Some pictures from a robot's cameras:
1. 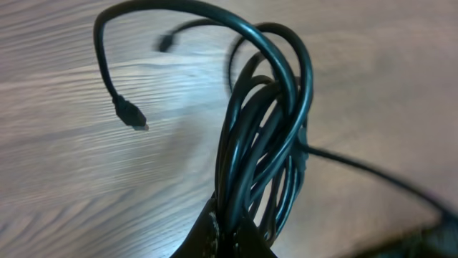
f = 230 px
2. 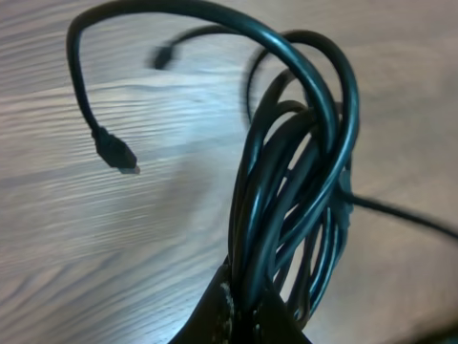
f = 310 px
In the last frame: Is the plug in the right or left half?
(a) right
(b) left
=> (b) left
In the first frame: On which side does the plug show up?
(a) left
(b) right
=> (a) left
